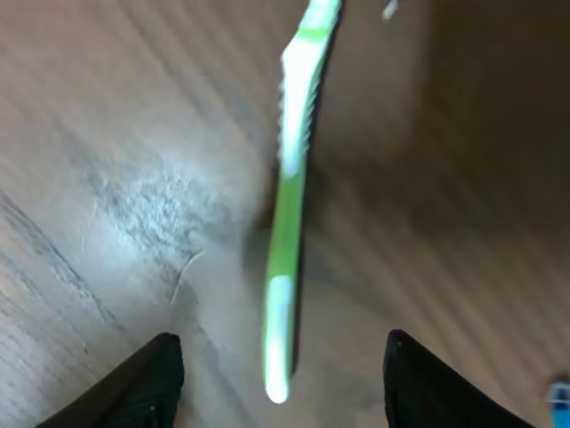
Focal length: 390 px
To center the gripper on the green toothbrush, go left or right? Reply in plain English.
In this image, the green toothbrush sits on the gripper's right.

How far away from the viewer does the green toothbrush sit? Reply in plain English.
From the viewpoint of this photo, the green toothbrush is 11.0 centimeters away.

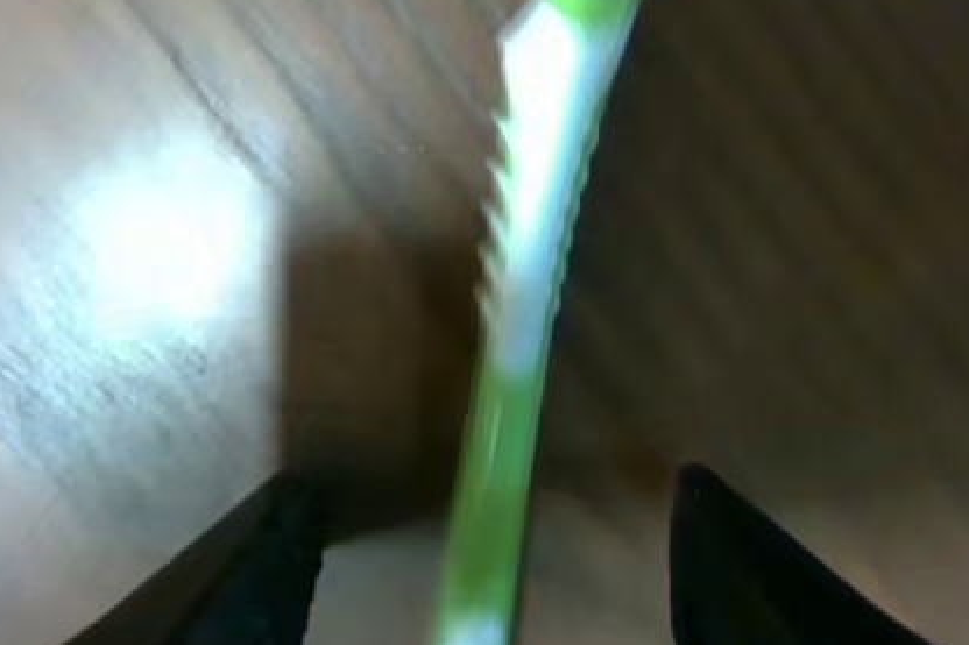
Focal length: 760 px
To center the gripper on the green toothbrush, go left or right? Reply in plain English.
In this image, the green toothbrush sits on the gripper's right.

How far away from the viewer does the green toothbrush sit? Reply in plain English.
From the viewpoint of this photo, the green toothbrush is 8.0 centimeters away.

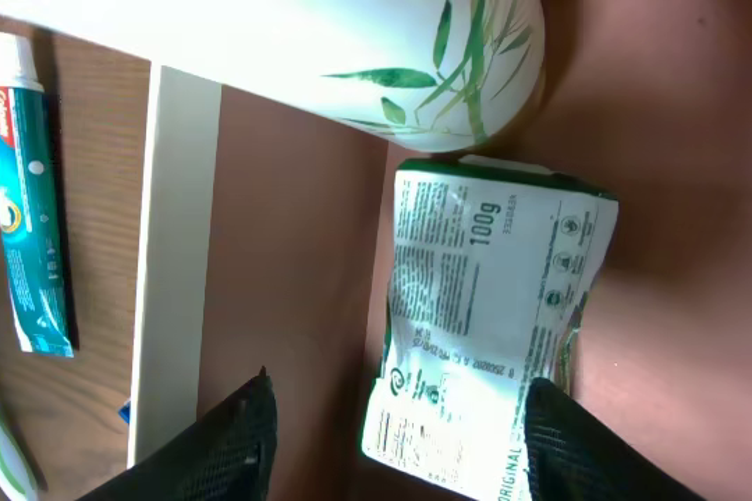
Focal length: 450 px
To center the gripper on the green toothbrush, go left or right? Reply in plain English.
In this image, the green toothbrush sits on the gripper's left.

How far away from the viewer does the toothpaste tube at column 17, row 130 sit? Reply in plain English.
From the viewpoint of this photo, the toothpaste tube at column 17, row 130 is 19.1 centimeters away.

